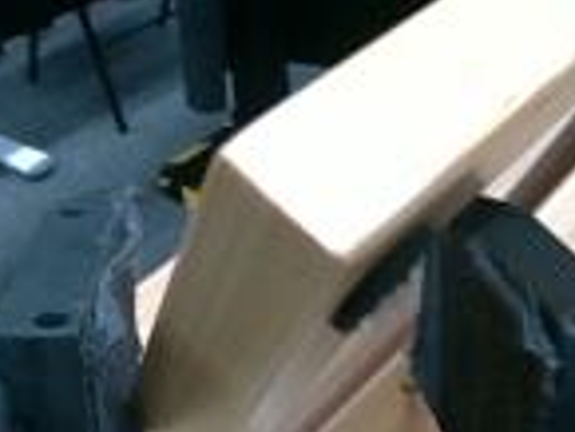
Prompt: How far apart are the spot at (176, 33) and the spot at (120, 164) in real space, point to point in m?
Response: about 0.66 meters

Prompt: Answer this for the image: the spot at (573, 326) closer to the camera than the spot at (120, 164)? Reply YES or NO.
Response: YES

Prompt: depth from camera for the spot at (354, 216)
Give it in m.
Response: about 0.08 meters

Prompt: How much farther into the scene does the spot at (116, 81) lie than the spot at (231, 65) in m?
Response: about 0.65 meters

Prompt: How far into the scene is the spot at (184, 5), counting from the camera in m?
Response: about 1.50 meters

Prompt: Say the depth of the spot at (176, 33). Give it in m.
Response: about 2.40 meters

